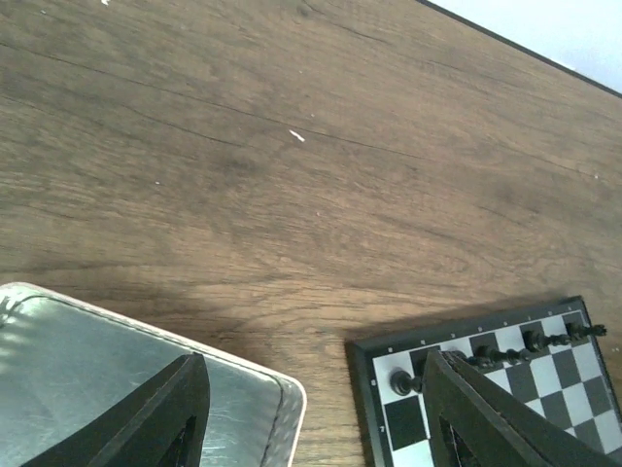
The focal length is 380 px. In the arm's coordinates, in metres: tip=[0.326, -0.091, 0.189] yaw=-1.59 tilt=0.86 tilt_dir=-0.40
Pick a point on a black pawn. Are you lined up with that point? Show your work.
Black pawn: pixel (402, 383)
Going straight down, the gripper lands at: (212, 375)
Offset right in the picture ≈ 0.135 m
Offset up in the picture ≈ -0.007 m
Picture right, in the arm's axes = (cos(yaw), sin(yaw)) = (cos(-1.59), sin(-1.59)) = (-0.019, -1.000)
Picture up, in the arm's axes = (-sin(yaw), cos(yaw)) = (1.000, -0.019)
Move = offset right × picture right + offset up × picture up = 0.135 × (-0.019, -1.000) + (-0.007) × (1.000, -0.019) = (-0.010, -0.135) m
Target = tip + move = (0.326, -0.091) + (-0.010, -0.135) = (0.316, -0.226) m
Distance to move = √((-0.010)² + (-0.135)²) = 0.135 m
Lined up (within 0.02 m)? 0.135 ≥ 0.02, so no
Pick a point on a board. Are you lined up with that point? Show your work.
Board: pixel (565, 384)
Going straight down, the gripper lands at: (212, 375)
Offset right in the picture ≈ 0.318 m
Offset up in the picture ≈ -0.012 m
Picture right, in the arm's axes = (cos(yaw), sin(yaw)) = (cos(-1.59), sin(-1.59)) = (-0.019, -1.000)
Picture up, in the arm's axes = (-sin(yaw), cos(yaw)) = (1.000, -0.019)
Move = offset right × picture right + offset up × picture up = 0.318 × (-0.019, -1.000) + (-0.012) × (1.000, -0.019) = (-0.018, -0.318) m
Target = tip + move = (0.326, -0.091) + (-0.018, -0.318) = (0.308, -0.409) m
Distance to move = √((-0.018)² + (-0.318)²) = 0.319 m
Lined up (within 0.02 m)? 0.319 ≥ 0.02, so no
